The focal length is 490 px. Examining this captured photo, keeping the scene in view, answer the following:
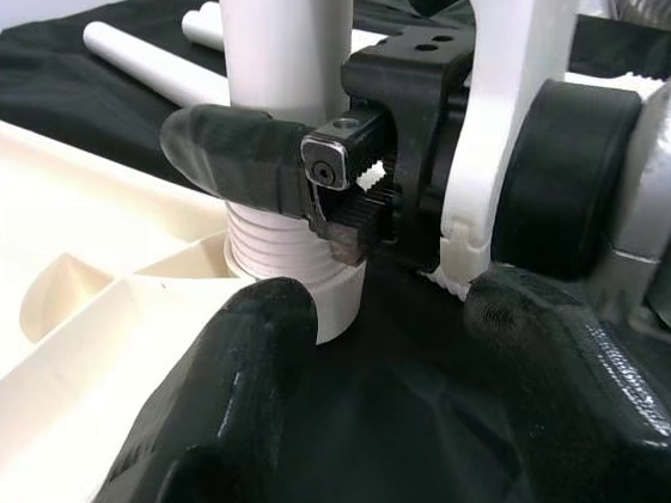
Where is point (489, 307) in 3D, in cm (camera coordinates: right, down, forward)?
(3.0, 1.1, 9.4)

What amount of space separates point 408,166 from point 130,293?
0.113 m

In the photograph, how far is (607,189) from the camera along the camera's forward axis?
0.089 meters

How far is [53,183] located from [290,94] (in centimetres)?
14.9

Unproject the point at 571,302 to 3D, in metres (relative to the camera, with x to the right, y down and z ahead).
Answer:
(0.039, 0.009, 0.079)

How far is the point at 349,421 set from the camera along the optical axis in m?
0.160

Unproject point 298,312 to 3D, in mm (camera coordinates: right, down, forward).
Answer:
(-7, 12, 94)

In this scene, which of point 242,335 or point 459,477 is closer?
point 242,335

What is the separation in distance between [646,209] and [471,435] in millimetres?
102

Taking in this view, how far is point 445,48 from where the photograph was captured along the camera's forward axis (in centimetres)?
10.8

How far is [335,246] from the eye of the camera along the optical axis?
0.117 meters

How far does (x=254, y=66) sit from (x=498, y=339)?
0.304 feet

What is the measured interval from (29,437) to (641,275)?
156 millimetres

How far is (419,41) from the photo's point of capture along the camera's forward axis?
0.115 m

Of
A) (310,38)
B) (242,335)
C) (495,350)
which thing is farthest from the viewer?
(310,38)

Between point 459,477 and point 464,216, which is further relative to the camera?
point 459,477

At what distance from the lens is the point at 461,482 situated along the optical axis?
0.146 meters

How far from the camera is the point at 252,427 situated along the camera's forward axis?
2.40 inches

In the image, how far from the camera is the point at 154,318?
16.5cm

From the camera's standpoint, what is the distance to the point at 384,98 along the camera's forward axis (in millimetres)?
108

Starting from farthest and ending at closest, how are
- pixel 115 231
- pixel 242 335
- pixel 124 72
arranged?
pixel 124 72 → pixel 115 231 → pixel 242 335

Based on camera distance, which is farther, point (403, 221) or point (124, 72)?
point (124, 72)
